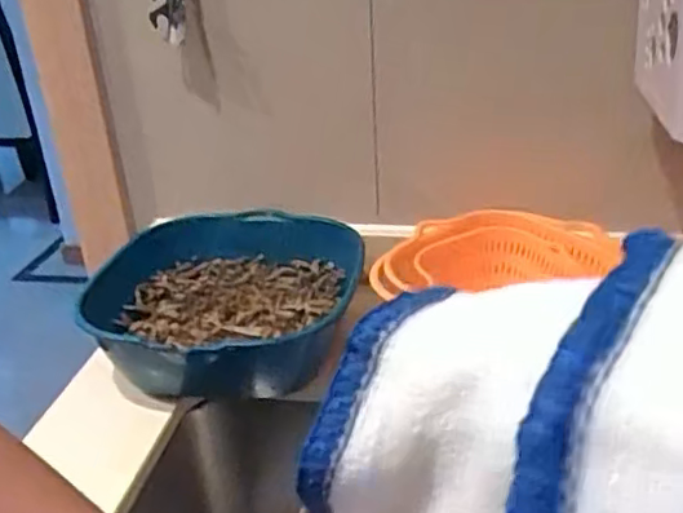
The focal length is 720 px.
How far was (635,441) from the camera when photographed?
7.5cm

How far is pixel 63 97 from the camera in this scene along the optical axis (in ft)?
2.463

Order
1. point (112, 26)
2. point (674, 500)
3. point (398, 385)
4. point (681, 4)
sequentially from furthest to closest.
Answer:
point (112, 26)
point (681, 4)
point (398, 385)
point (674, 500)

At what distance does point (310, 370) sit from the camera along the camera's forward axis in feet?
1.984

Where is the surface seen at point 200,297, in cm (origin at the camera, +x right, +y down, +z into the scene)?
(-13.3, 4.0, 70.8)

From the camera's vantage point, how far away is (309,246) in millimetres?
761

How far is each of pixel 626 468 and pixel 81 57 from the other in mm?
741

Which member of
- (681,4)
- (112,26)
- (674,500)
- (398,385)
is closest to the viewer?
(674,500)

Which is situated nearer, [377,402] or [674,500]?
[674,500]

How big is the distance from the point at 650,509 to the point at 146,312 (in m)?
0.651

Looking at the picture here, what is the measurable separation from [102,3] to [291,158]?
0.749 ft

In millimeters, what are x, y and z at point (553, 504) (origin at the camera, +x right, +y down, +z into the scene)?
(23, 27, 77)

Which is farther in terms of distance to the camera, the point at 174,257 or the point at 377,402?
the point at 174,257

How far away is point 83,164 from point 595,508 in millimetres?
772

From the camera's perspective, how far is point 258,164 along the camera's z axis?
0.776 metres

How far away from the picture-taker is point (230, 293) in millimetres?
712

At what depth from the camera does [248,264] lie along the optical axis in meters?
0.758

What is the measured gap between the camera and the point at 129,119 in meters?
0.753

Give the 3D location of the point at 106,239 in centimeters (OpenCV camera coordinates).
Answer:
(-25.5, -1.8, 81.7)

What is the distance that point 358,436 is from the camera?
10.6 cm

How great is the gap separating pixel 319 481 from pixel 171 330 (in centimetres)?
57.1

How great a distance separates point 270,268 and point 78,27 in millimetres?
293

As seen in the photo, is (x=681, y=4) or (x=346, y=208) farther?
(x=346, y=208)
